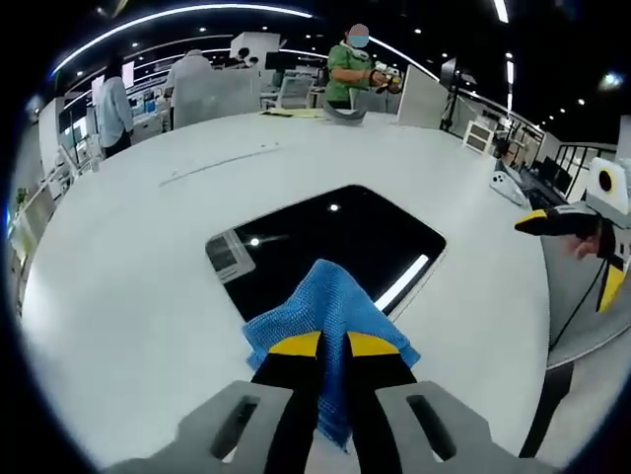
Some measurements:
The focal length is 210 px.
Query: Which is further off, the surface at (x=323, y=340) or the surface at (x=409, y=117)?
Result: The surface at (x=409, y=117).
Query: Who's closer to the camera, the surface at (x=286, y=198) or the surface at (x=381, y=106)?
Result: The surface at (x=286, y=198).
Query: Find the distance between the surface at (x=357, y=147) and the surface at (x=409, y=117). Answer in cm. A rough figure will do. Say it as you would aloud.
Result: Eighty-one centimetres.
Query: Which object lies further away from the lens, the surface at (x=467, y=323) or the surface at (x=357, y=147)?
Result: The surface at (x=357, y=147).
